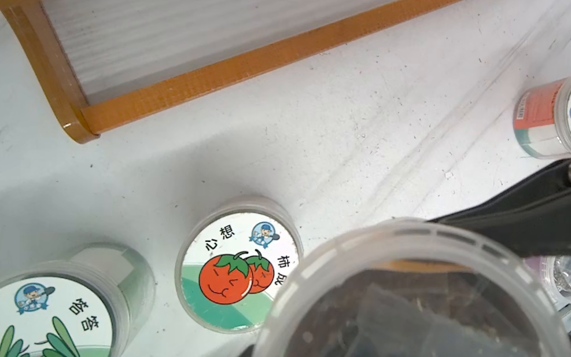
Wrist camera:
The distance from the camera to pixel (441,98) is 38.6 cm.
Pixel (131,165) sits 37.6 cm from the camera.
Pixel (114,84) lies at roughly 37.0 cm from the camera.
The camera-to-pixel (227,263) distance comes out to 30.0 cm.
